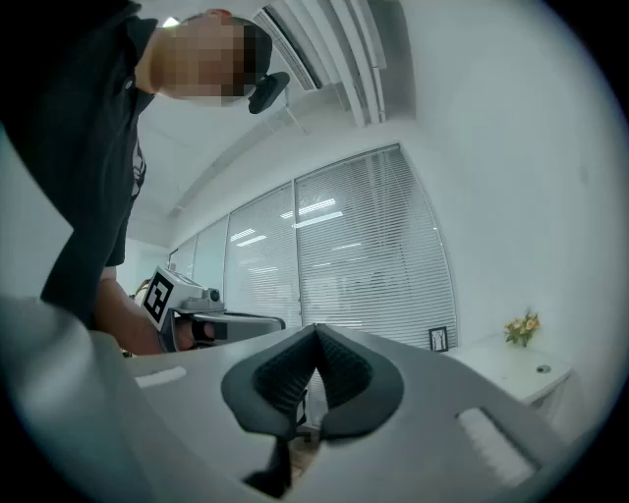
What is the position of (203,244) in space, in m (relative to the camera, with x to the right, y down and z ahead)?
(-1.928, -0.106, 2.252)

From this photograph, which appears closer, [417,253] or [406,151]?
[417,253]

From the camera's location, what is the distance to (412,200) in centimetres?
100.1

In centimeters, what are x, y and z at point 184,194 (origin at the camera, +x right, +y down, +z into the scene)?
(-299.8, -129.4, 266.6)

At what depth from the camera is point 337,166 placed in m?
1.358

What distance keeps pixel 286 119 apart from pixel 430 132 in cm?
191.8

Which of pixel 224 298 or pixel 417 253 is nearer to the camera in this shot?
pixel 417 253

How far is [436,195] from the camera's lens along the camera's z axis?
0.898 meters

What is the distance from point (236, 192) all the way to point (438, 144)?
2.547m

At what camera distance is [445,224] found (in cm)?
84.2

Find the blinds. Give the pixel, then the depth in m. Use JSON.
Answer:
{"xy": [364, 246], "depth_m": 1.099}

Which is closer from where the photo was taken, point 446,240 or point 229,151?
point 446,240

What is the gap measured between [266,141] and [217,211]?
1.392m

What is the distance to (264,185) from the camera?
1745mm

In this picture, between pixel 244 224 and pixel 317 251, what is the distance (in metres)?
1.126

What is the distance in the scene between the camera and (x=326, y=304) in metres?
1.129

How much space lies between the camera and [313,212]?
136.2 centimetres

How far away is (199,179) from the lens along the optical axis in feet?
8.215
